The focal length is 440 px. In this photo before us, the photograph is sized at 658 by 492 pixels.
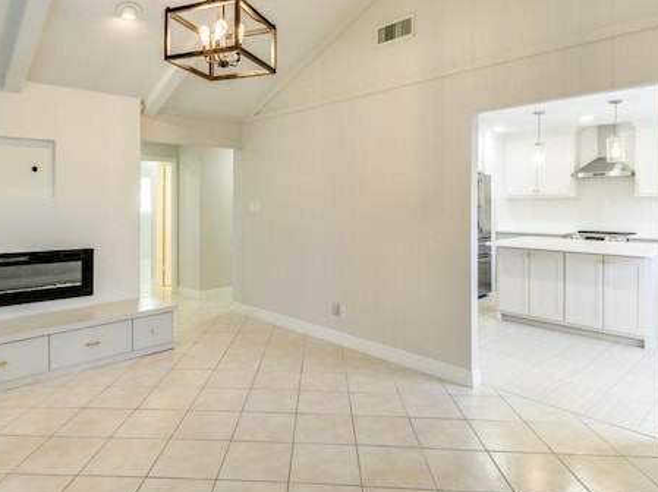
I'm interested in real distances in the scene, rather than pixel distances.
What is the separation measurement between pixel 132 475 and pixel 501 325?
14.6 ft

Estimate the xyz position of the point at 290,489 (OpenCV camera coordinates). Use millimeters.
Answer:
(-205, 1231, 2338)

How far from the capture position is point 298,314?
510cm

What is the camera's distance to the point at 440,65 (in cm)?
363

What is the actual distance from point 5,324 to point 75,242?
3.01 ft

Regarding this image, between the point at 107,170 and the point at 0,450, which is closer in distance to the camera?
the point at 0,450

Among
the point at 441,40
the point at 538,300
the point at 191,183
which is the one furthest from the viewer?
the point at 191,183

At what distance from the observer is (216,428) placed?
2.89 m

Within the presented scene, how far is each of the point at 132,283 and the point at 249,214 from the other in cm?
169

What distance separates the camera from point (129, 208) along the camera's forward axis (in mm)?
4424

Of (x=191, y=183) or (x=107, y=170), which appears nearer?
(x=107, y=170)

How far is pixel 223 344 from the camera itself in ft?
14.9

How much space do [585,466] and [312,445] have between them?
152 centimetres

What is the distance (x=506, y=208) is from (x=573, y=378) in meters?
4.64

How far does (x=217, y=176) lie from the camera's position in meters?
6.59

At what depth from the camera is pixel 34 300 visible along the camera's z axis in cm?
379

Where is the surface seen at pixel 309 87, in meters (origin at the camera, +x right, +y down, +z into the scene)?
(-0.22, -1.75, 4.68)

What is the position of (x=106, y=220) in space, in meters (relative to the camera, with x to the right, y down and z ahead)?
(-2.27, -0.26, 4.25)

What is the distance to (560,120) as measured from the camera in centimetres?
654

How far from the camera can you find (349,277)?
454 centimetres

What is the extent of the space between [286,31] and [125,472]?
3807 millimetres

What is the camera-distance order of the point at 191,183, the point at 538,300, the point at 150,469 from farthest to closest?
1. the point at 191,183
2. the point at 538,300
3. the point at 150,469
